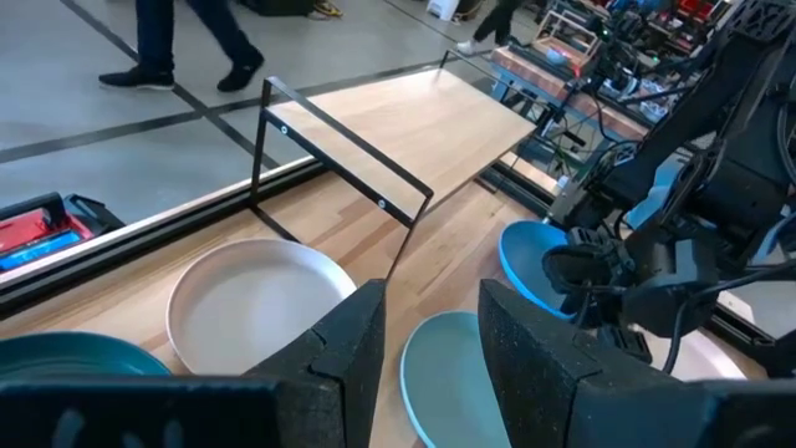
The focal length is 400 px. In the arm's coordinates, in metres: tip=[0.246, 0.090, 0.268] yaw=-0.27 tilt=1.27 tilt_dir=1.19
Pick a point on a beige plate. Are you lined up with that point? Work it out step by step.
Beige plate: pixel (261, 288)
Where the gripper would land if lowered straight down: below the picture
Error right in the picture ≈ -0.072 m
Error up in the picture ≈ 0.222 m
Picture right, in the arm's axes = (cos(yaw), sin(yaw)) = (cos(-0.27), sin(-0.27)) = (0.964, -0.267)
Picture up, in the arm's axes = (-sin(yaw), cos(yaw)) = (0.267, 0.964)
Move = error right * picture right + error up * picture up = -0.072 * (0.964, -0.267) + 0.222 * (0.267, 0.964) = (-0.010, 0.233) m
Target = tip + move = (0.246, 0.090) + (-0.010, 0.233) = (0.236, 0.323) m
Distance to move = sqrt((-0.010)^2 + 0.233^2) = 0.233 m
Lined up (within 0.02 m)? 0.233 >= 0.02, so no
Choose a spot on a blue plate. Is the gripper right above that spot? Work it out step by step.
Blue plate: pixel (40, 355)
Where the gripper would land if lowered straight down: below the picture
Error right in the picture ≈ -0.207 m
Error up in the picture ≈ 0.102 m
Picture right, in the arm's axes = (cos(yaw), sin(yaw)) = (cos(-0.27), sin(-0.27)) = (0.964, -0.267)
Picture up, in the arm's axes = (-sin(yaw), cos(yaw)) = (0.267, 0.964)
Move = error right * picture right + error up * picture up = -0.207 * (0.964, -0.267) + 0.102 * (0.267, 0.964) = (-0.172, 0.154) m
Target = tip + move = (0.246, 0.090) + (-0.172, 0.154) = (0.074, 0.244) m
Distance to move = sqrt((-0.172)^2 + 0.154^2) = 0.231 m
Lined up (within 0.02 m)? 0.231 >= 0.02, so no
